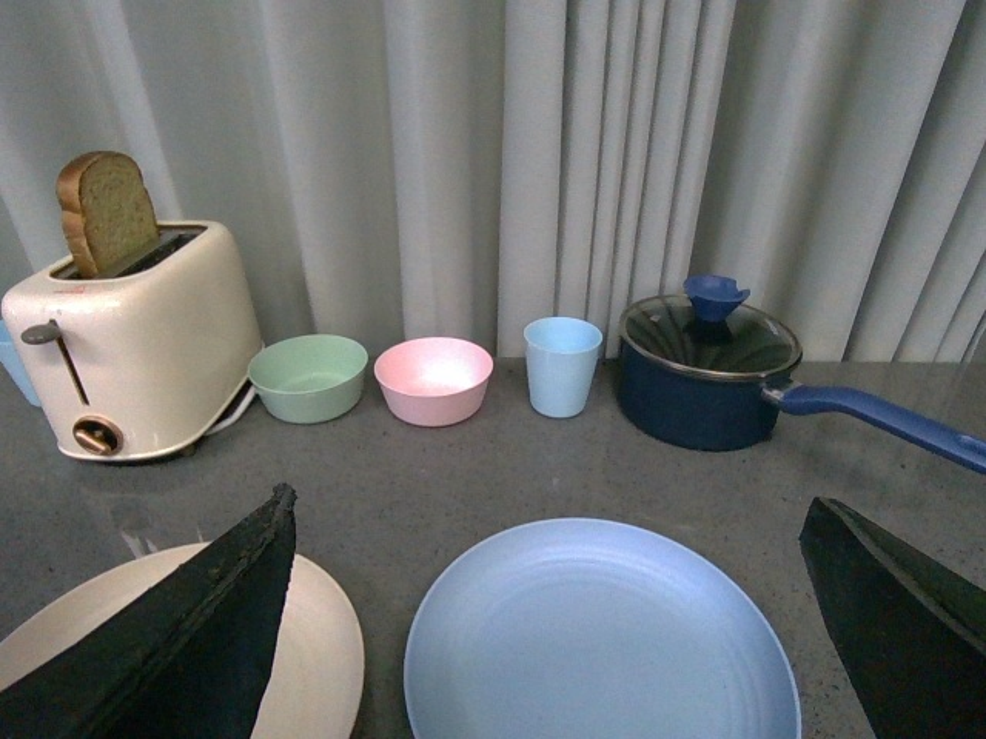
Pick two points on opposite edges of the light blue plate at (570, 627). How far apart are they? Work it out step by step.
Physical span ≈ 22.1 cm
Opposite edges: (412, 628), (771, 628)
Apparent span = 771 − 412 = 359 px
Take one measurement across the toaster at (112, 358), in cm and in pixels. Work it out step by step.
Physical span ≈ 20.8 cm
Opposite edges: (36, 387), (251, 307)
Apparent span = √((251 − 36)² + (387 − 307)²) = 229 px
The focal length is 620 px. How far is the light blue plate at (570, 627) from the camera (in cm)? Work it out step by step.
Depth = focal length × physical span / apparent span = 620 × 22.1 / 359 = 38.2 cm
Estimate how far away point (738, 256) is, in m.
0.664
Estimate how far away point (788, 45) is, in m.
0.555
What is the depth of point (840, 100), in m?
0.595
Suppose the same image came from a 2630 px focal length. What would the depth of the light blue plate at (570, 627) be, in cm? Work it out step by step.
Depth = focal length × physical span / apparent span = 2630 × 22.1 / 359 = 161.9 cm
